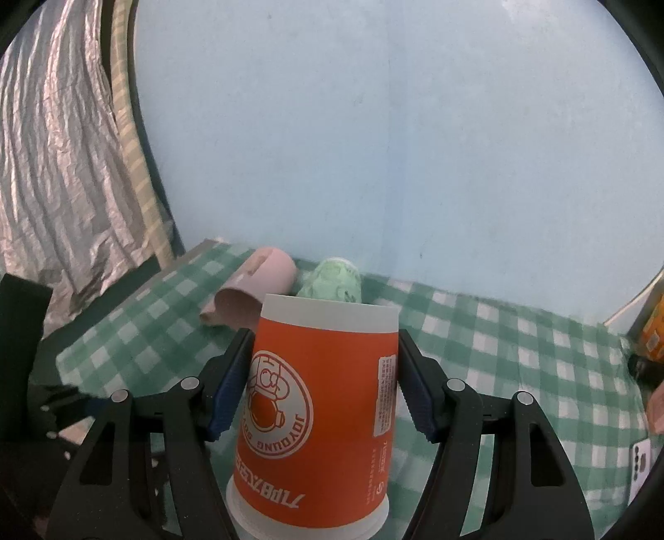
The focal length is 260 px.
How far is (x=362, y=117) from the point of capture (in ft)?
0.88

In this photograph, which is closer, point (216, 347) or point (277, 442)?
point (277, 442)

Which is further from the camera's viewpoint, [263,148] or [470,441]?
[263,148]

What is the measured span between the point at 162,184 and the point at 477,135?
2.019ft

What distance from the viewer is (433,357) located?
0.840ft

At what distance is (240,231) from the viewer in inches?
18.10

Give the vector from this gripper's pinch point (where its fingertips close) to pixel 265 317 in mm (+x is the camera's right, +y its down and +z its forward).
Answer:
(-22, -20, -37)

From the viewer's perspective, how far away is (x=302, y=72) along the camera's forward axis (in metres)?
0.26

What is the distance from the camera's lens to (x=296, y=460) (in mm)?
70

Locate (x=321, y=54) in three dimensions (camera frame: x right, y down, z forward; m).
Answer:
(-0.002, -0.270, 0.236)

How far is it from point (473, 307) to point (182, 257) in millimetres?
501

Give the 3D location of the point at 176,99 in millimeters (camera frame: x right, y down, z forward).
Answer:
(-277, -328, 349)

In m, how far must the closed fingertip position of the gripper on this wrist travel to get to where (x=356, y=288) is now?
0.15

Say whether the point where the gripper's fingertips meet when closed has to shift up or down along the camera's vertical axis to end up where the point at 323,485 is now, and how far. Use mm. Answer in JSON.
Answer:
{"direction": "down", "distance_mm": 37}

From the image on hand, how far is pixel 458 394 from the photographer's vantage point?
0.221 feet

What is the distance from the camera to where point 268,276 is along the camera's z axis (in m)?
0.28

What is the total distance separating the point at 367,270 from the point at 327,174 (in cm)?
15.4

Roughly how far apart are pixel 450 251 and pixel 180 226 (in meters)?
0.56

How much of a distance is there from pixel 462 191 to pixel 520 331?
0.672ft

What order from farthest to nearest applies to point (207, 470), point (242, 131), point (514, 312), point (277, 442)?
point (242, 131), point (514, 312), point (277, 442), point (207, 470)

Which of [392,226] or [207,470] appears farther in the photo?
[392,226]

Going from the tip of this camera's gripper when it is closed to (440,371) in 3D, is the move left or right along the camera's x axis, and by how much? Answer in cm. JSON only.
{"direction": "right", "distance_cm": 4.2}

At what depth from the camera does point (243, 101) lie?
31.2 centimetres

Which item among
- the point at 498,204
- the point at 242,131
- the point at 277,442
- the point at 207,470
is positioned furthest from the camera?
the point at 242,131

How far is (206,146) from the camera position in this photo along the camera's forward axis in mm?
387

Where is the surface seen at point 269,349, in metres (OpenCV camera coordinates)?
(-0.018, 0.027, 0.084)

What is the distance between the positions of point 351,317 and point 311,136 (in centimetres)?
30.0
